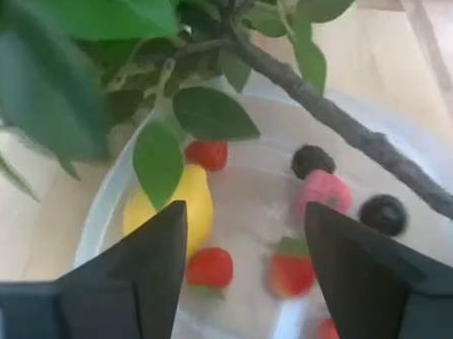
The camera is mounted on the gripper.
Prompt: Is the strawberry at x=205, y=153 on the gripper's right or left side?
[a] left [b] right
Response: [a]

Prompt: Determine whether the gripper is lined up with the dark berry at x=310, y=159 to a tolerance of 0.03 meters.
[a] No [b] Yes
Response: [a]

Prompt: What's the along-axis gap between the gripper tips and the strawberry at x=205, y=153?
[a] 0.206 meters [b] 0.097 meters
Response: [b]

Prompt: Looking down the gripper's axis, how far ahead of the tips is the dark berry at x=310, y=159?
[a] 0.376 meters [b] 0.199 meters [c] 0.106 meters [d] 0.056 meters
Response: [c]

